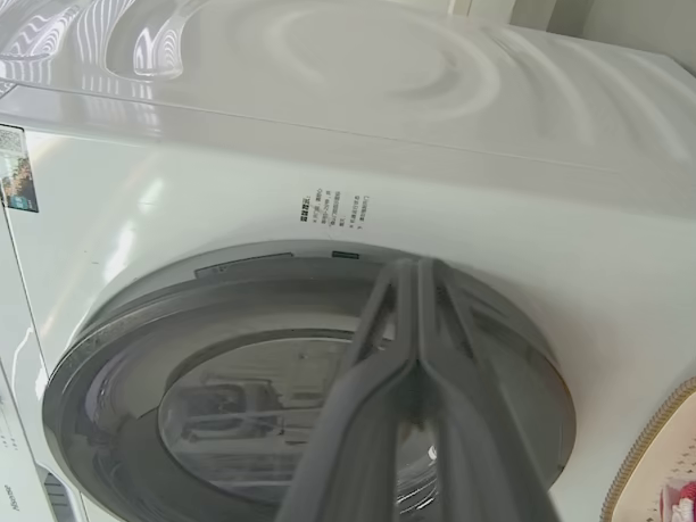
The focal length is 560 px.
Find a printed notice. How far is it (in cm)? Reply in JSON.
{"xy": [332, 207], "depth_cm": 39.9}
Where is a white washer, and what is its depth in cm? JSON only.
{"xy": [134, 122], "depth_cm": 37.6}
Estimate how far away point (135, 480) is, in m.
0.538
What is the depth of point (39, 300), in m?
0.436
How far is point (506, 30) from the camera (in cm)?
75.5
